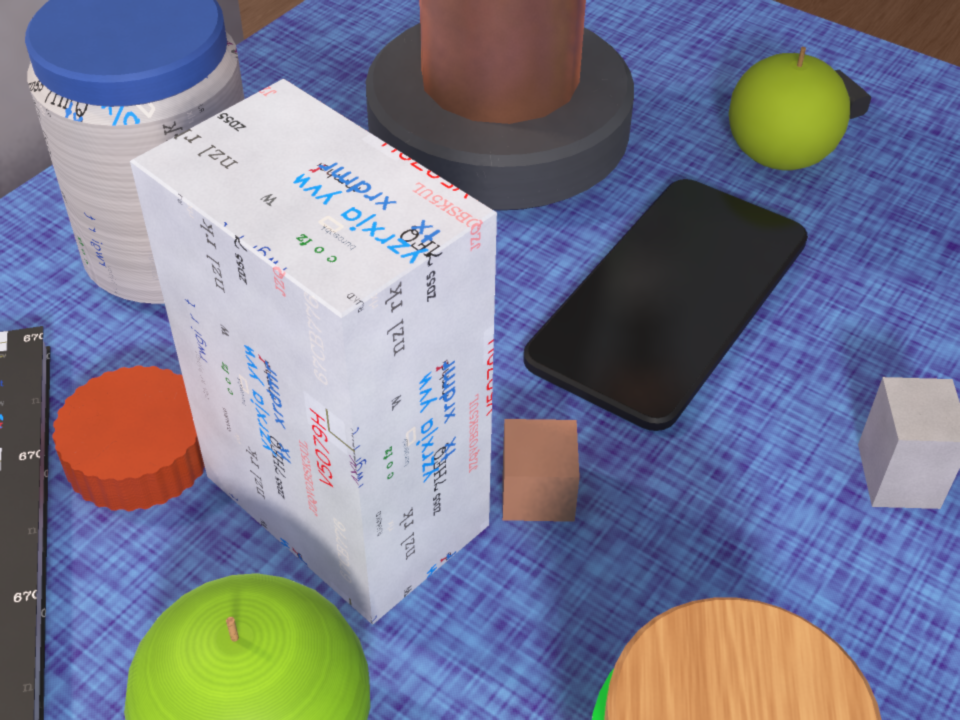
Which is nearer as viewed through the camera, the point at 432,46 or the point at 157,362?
the point at 157,362

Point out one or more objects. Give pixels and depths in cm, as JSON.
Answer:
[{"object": "box", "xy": [330, 336], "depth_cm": 36.0}, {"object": "cube", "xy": [540, 470], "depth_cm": 48.2}]

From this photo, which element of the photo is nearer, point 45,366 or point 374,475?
point 374,475

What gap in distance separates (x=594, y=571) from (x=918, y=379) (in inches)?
5.92

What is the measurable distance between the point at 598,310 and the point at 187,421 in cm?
19.0

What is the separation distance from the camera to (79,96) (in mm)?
498

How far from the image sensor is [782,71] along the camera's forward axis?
622 mm

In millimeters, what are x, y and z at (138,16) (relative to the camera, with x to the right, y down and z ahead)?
(-142, -143, 520)

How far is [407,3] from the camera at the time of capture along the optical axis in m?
0.76

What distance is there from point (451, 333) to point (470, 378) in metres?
0.03

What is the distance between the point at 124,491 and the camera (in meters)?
0.49

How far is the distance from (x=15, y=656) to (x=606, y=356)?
0.880 feet

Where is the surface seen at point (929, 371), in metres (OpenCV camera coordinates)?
(0.201, 0.005, 0.559)

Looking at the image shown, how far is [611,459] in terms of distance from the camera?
0.52 m

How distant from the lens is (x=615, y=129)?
2.057 ft

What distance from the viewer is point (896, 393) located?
49.3 centimetres

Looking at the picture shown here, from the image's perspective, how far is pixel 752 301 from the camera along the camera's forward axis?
1.892ft

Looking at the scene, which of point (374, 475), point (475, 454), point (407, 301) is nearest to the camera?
point (407, 301)
